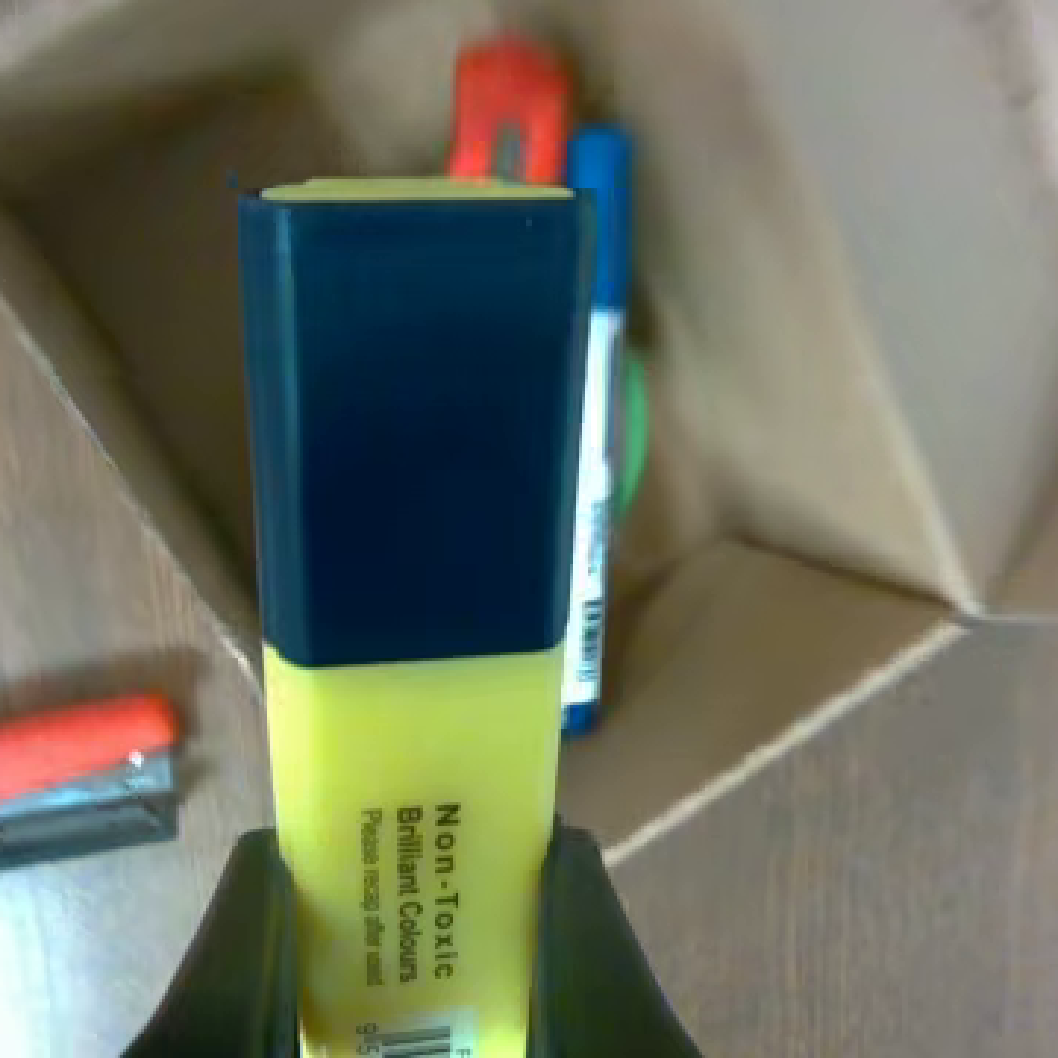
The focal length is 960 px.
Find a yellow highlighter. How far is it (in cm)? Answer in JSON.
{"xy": [415, 277], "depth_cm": 6.3}
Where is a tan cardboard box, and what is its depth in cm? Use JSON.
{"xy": [959, 236], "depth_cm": 23.1}
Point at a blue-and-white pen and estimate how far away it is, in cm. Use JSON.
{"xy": [598, 145], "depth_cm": 21.6}
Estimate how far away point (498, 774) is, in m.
0.077
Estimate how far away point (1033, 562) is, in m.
0.228
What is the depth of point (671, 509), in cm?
30.0
